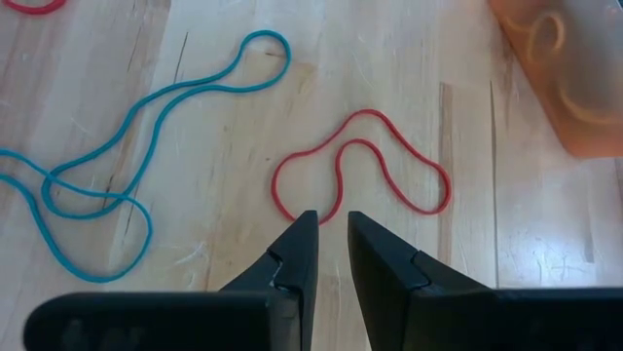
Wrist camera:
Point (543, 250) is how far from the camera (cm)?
21.5 centimeters
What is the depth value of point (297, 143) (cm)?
18.2 centimeters
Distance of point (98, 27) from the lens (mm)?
165 millimeters
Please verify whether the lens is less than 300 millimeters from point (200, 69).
Yes
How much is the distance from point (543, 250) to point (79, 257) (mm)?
275 millimeters
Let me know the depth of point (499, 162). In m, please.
0.220 meters
